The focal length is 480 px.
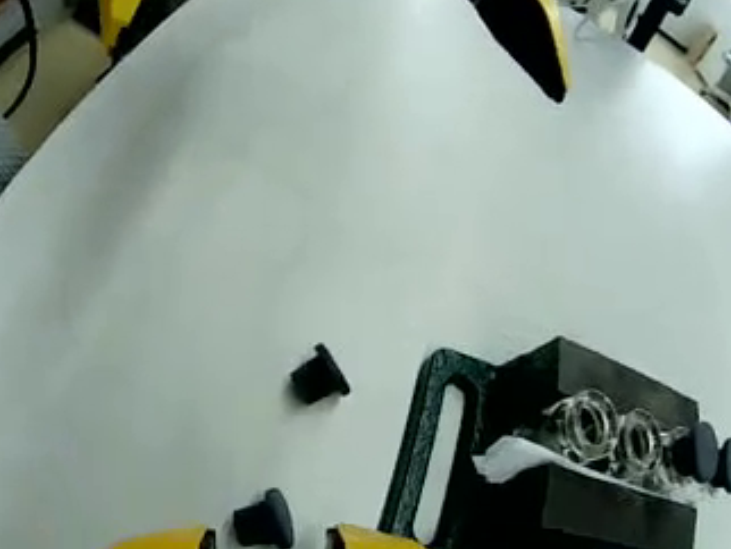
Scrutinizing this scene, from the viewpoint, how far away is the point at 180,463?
0.425 feet

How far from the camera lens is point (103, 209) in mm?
167

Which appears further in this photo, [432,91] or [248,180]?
[432,91]

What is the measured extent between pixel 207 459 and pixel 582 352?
0.124 metres

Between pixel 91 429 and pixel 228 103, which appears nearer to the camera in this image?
pixel 91 429

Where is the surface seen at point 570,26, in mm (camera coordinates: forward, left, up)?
(449, -242, 270)

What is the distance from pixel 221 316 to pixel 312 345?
0.033 meters

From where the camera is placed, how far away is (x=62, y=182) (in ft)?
0.549

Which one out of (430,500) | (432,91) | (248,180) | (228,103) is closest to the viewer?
(430,500)

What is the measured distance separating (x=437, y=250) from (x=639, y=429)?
111mm

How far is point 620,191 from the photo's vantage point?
28.6cm

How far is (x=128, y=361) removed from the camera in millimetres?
140

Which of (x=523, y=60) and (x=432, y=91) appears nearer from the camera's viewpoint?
(x=523, y=60)

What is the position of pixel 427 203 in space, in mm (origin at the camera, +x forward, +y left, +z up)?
(218, -29, 33)

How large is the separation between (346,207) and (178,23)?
0.166 m

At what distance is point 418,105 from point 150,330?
19.0 centimetres

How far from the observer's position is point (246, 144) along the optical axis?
20.5 centimetres

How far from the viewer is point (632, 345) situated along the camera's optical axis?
0.710ft

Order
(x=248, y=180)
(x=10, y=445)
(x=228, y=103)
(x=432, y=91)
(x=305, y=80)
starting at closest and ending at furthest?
(x=10, y=445) < (x=248, y=180) < (x=228, y=103) < (x=305, y=80) < (x=432, y=91)

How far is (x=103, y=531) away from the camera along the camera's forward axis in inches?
4.35

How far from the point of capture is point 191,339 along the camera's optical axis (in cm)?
15.2

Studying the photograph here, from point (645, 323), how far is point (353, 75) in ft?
0.689

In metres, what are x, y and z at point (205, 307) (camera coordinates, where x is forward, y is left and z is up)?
(0.159, 0.055, -0.011)
